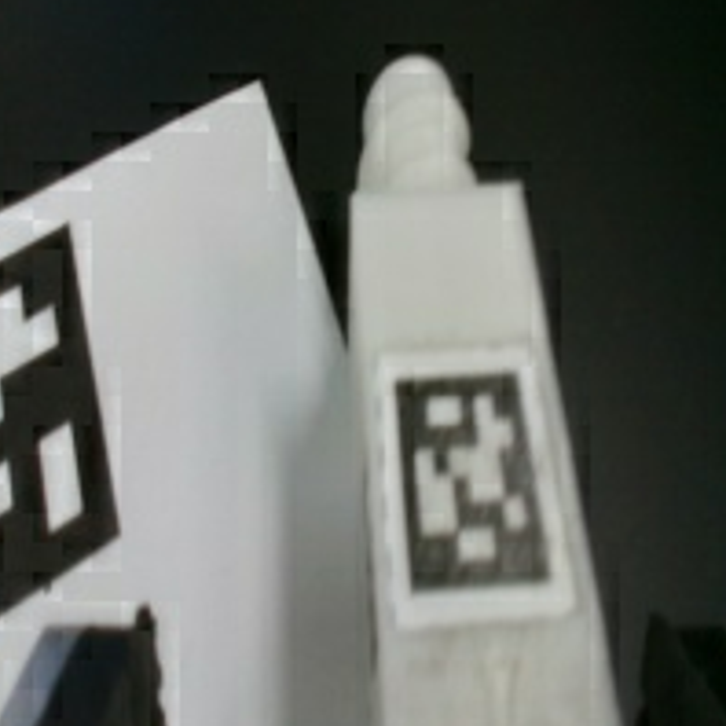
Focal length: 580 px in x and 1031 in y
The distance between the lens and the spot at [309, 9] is 16.2 centimeters.
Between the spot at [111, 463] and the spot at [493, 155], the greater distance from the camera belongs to the spot at [493, 155].
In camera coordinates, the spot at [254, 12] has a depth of 16.0 centimeters.
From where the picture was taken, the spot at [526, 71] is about 15.7 centimeters away.
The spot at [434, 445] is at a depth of 8.4 centimeters.
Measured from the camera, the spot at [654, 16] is 16.6 centimeters away.
